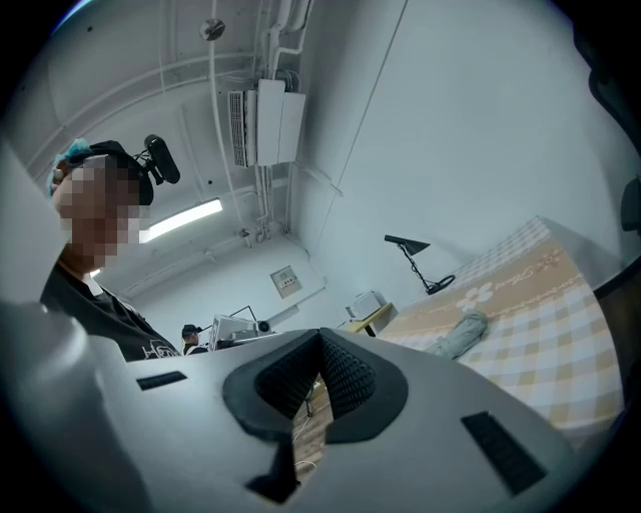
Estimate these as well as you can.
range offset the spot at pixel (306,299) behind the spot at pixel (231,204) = 0.47m
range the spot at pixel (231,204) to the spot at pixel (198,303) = 1.96m
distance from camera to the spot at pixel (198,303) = 2.36m
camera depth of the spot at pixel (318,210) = 2.28m
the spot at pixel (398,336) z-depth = 0.68m
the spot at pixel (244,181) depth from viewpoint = 2.30m
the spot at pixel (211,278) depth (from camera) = 2.64m
